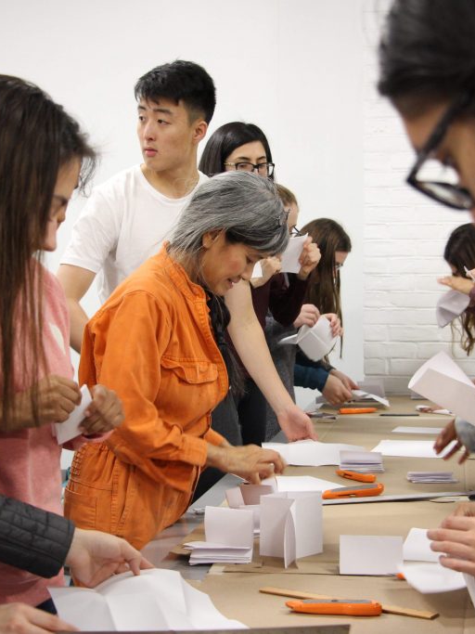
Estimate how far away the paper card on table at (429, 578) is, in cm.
146.1
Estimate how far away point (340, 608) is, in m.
1.35
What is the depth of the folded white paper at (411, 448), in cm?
271.1
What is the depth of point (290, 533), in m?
1.61
